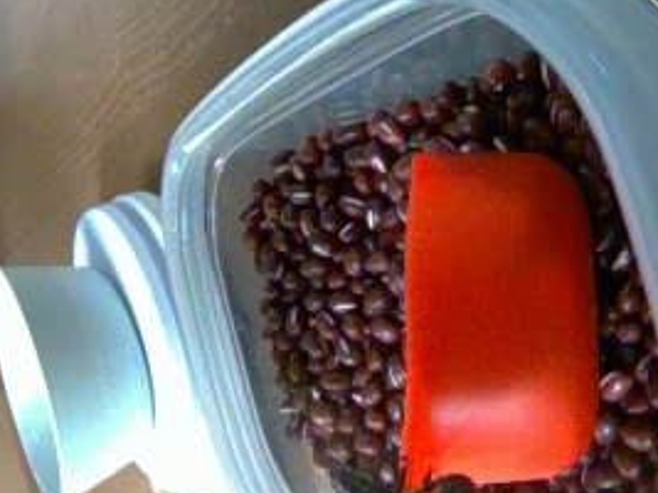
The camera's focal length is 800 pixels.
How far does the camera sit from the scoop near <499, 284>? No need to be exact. 122 mm.
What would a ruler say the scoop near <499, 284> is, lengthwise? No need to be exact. around 53 mm
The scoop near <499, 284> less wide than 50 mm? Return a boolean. True
